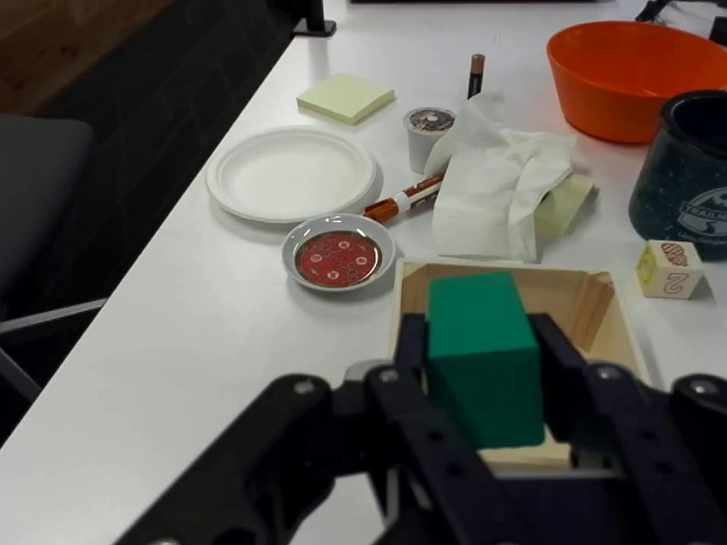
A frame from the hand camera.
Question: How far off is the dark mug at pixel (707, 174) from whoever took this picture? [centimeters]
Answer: Roughly 37.4 cm from the viewpoint.

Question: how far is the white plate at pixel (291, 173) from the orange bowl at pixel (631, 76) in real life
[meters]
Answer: The distance is about 0.391 m.

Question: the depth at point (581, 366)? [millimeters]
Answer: 133 mm from the camera.

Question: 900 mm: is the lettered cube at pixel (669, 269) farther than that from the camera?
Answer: No

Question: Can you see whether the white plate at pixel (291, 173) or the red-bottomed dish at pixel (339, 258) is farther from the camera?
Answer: It would be the white plate.

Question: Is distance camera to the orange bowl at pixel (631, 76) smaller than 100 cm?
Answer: Yes

